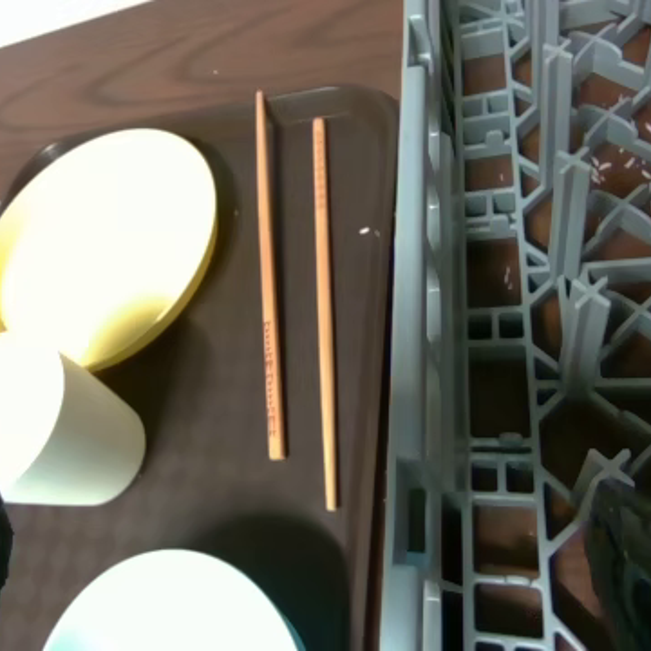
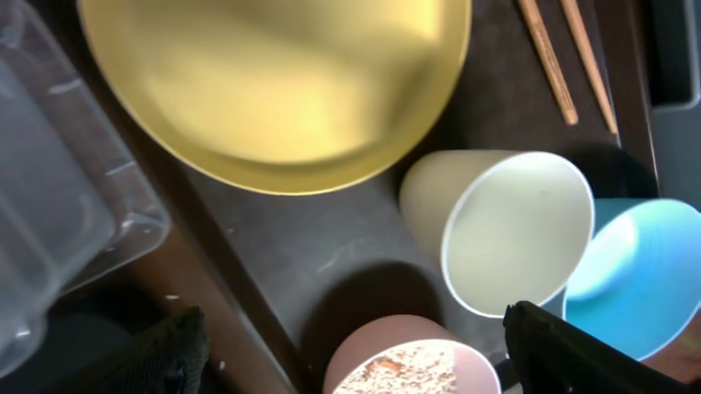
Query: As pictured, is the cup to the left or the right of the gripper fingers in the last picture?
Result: right
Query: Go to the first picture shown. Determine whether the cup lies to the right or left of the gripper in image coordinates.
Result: left
